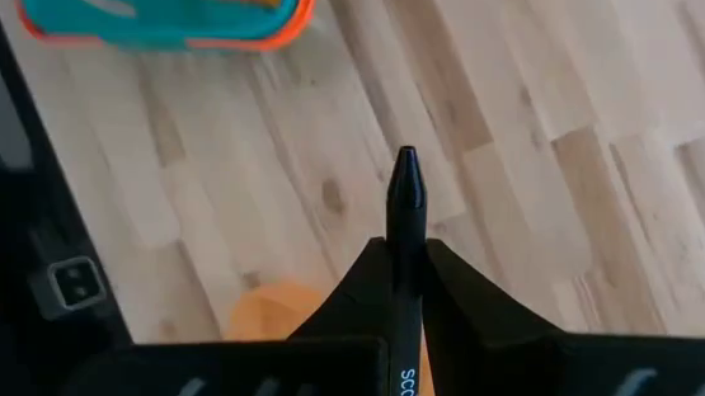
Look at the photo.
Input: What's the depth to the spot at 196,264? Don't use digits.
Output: forty-one centimetres
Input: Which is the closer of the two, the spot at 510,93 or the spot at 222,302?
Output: the spot at 510,93
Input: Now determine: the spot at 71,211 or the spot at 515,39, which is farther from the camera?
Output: the spot at 71,211
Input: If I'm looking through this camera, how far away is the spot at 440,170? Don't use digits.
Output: thirty-seven centimetres
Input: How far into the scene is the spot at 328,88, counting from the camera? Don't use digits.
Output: thirty-eight centimetres
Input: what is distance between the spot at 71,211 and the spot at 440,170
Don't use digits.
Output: thirty-eight centimetres
